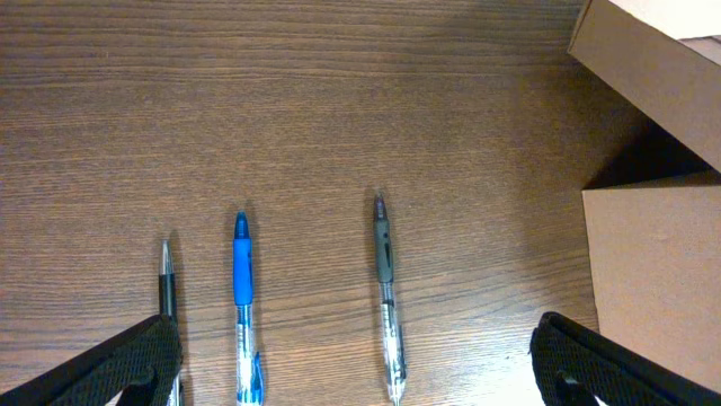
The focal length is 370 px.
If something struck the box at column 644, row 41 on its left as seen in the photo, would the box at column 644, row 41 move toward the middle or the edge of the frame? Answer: The edge.
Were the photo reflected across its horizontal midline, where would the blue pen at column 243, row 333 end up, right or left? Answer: Left.
